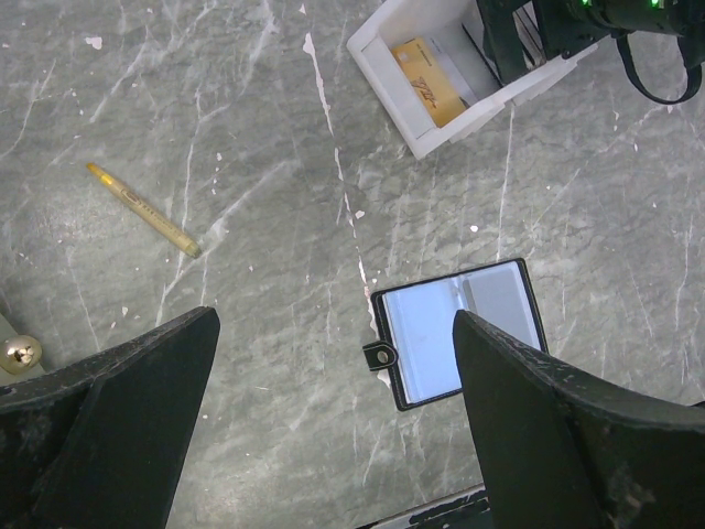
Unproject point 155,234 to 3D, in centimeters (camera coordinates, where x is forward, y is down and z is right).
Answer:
(34.2, -2.6, -15.6)

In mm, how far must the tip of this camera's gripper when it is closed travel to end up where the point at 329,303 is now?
219

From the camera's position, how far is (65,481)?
0.072m

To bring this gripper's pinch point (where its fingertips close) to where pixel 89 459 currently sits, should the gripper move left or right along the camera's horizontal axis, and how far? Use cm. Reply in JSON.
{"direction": "left", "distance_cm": 4.9}

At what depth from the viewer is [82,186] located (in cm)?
33.4

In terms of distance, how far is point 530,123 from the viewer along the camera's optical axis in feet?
1.447

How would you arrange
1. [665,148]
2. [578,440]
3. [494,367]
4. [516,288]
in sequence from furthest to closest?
1. [665,148]
2. [516,288]
3. [494,367]
4. [578,440]

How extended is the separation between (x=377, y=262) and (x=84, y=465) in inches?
12.44

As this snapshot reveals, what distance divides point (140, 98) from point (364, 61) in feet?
0.645

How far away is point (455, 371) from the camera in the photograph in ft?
1.230

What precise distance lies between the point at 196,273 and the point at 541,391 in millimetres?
310

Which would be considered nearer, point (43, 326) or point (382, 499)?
point (43, 326)

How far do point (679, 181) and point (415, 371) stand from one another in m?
0.381

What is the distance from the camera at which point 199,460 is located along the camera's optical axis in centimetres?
32.8

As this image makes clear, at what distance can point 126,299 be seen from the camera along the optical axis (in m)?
0.331

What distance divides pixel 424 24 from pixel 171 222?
300 millimetres

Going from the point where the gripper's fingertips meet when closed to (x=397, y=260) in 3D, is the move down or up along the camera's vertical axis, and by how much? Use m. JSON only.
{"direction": "up", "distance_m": 0.025}

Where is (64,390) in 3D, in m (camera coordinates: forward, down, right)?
(0.078, 0.023, -0.053)

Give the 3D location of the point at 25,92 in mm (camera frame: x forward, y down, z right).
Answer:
(334, -137, -255)

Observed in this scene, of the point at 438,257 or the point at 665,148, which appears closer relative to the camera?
the point at 438,257

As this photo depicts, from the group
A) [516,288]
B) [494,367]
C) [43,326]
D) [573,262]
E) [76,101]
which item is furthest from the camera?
[573,262]

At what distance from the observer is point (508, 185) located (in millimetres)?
425

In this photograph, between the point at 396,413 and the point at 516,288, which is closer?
the point at 396,413

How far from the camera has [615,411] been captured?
0.212 feet

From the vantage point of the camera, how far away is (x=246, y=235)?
359 mm

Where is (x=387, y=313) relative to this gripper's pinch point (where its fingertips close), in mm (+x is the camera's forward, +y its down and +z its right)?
(222, 21, 29)

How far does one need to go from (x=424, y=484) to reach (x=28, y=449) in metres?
0.358
